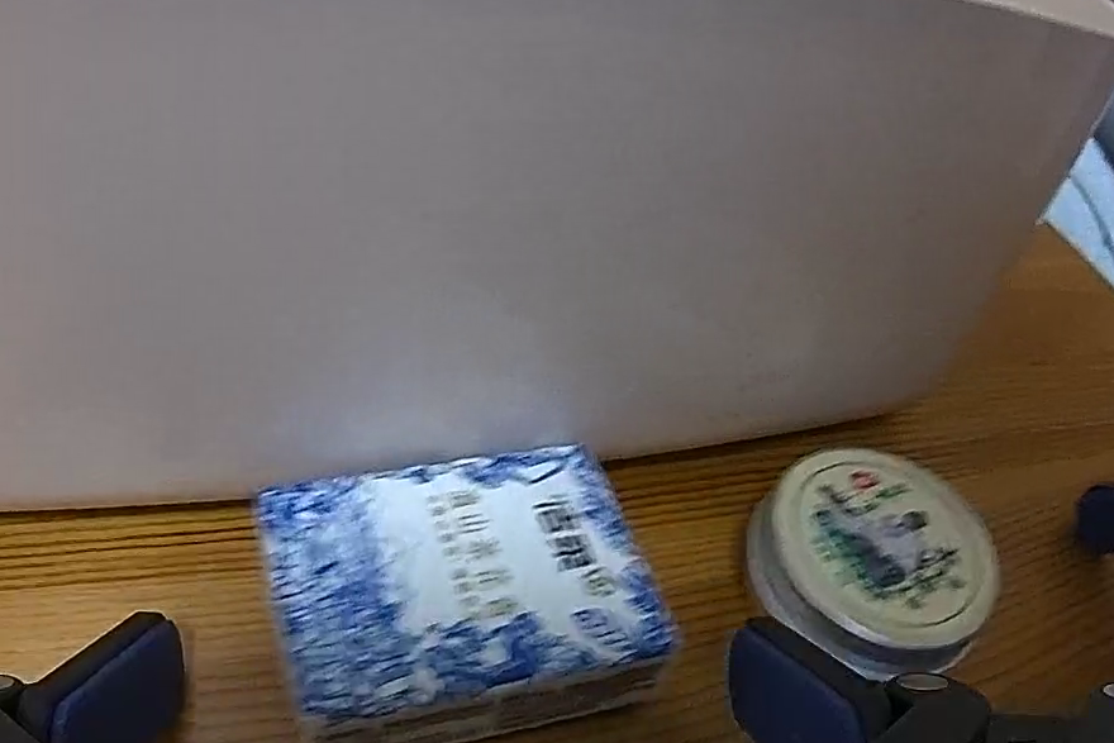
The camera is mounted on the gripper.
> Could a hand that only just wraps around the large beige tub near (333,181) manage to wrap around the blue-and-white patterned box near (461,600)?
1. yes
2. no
1.
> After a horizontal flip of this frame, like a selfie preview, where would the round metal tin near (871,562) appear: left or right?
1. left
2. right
1.
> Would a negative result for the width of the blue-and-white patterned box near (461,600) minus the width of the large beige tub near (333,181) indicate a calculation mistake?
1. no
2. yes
1.
